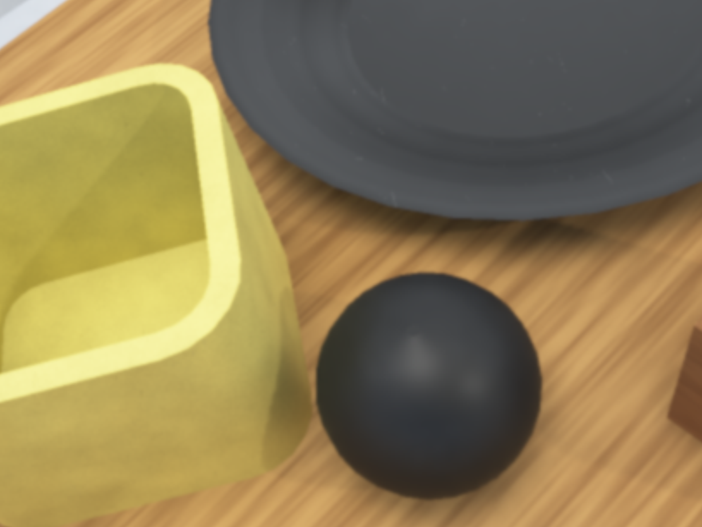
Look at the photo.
Measured from the camera, the farther of the plate seen at (500,74) and the ball seen at (428,385) is the plate.
Measured from the camera, the farther of the bin seen at (79,272) and point (606,514) is the bin seen at (79,272).
Measured from the camera, the farther of point (7,47) and point (462,320) is point (7,47).
Measured from the camera, the farther of point (486,153) and point (515,431) is point (486,153).
Measured from the camera, the farther of point (129,158) and point (347,433) is point (129,158).
